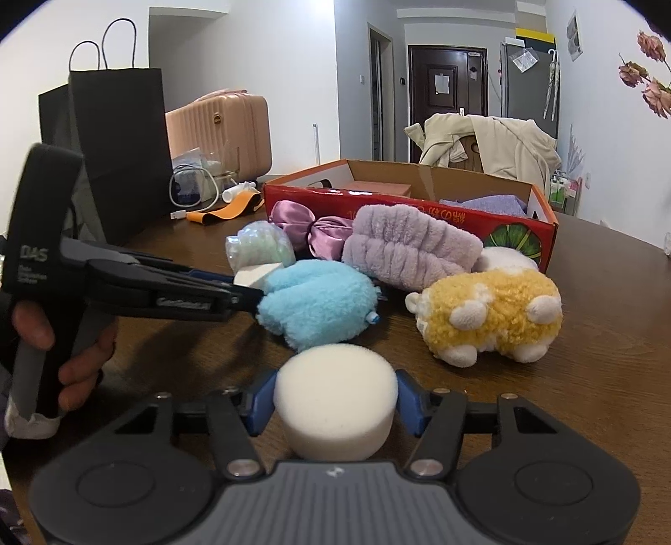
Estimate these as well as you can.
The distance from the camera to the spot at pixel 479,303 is 6.6 inches.
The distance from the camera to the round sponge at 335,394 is 4.7 inches.
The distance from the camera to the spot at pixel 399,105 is 147.2 inches.
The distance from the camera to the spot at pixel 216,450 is 2.4 inches.
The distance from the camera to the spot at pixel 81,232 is 15.2 inches.
